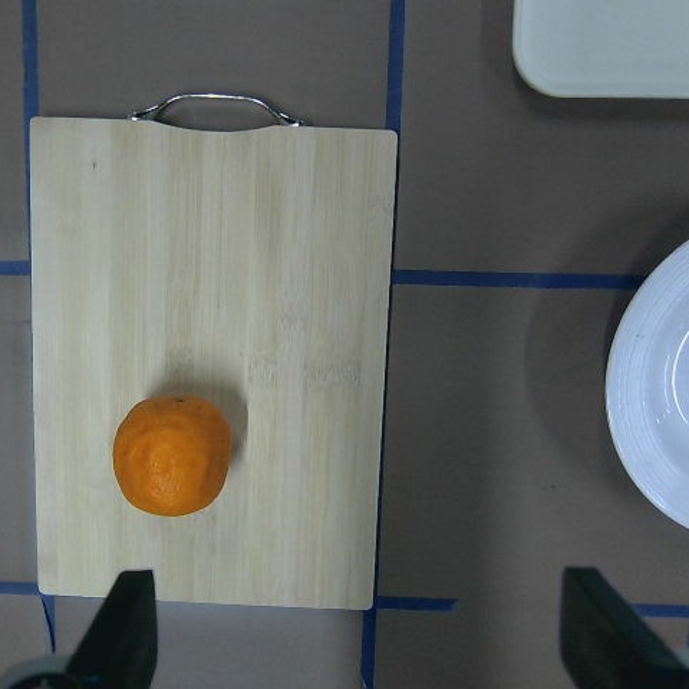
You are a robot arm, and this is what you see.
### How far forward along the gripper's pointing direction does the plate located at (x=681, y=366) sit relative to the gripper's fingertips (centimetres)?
29.6 cm.

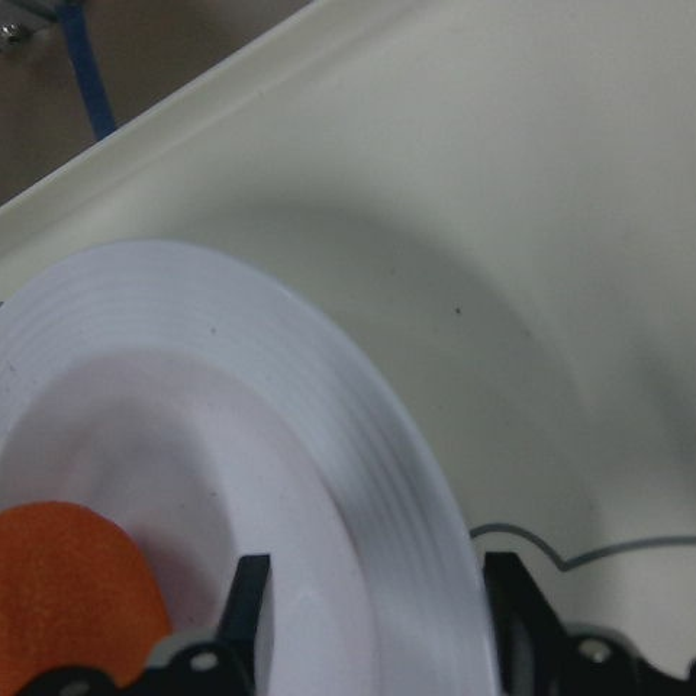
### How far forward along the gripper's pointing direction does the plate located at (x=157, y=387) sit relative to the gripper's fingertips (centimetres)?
5.8 cm.

